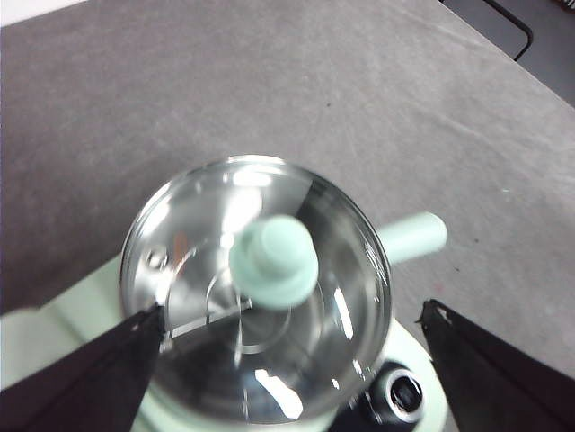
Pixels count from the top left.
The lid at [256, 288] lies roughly eighty-nine millimetres from the fingertips.
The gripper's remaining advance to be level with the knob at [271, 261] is seventy-four millimetres.
